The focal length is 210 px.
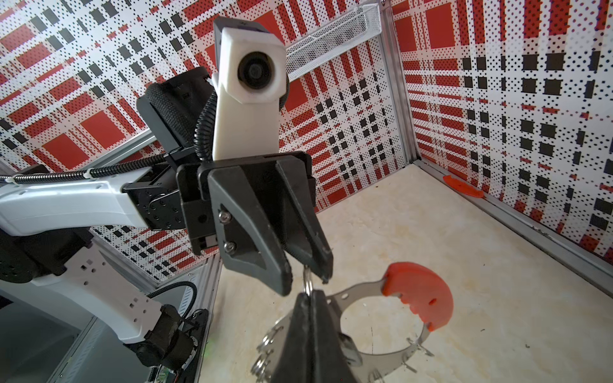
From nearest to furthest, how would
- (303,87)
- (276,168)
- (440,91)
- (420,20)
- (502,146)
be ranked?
(276,168)
(502,146)
(420,20)
(440,91)
(303,87)

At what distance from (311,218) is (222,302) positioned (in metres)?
0.604

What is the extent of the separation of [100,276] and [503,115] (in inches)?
30.17

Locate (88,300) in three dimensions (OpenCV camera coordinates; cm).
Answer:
(-36.6, 17.6, 35.4)

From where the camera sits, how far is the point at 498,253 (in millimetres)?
396

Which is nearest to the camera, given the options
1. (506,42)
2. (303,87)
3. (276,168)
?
(276,168)

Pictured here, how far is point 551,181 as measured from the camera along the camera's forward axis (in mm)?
376

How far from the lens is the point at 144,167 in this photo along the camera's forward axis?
0.240 meters

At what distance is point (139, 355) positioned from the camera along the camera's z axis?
1.384 ft

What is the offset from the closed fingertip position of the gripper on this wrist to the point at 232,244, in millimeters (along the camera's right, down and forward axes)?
(-50, -15, 48)

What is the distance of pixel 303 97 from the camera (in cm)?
61.3

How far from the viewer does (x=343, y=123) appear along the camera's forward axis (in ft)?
2.190

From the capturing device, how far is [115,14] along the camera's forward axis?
1.524 feet

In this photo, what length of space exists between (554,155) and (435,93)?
0.867ft

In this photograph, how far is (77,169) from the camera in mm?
582

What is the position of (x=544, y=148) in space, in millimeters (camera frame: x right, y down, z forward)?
(393, -60, 360)

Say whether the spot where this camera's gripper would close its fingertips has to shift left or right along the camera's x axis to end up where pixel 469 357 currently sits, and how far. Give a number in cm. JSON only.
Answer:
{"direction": "right", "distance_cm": 23.1}

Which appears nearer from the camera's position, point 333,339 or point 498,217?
point 333,339

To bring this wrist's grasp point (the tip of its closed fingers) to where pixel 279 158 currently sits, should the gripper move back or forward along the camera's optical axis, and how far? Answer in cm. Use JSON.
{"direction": "forward", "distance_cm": 6.9}

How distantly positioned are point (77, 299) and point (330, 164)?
0.630 m

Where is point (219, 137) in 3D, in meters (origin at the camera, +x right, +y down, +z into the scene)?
(-0.061, -0.031, 0.144)

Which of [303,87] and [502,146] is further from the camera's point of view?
[303,87]

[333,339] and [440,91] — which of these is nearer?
[333,339]

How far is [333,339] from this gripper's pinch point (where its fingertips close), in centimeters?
2.7

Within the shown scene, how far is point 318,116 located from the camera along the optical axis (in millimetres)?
645

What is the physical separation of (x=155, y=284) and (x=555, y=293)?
1066mm

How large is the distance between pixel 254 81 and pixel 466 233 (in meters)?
0.504
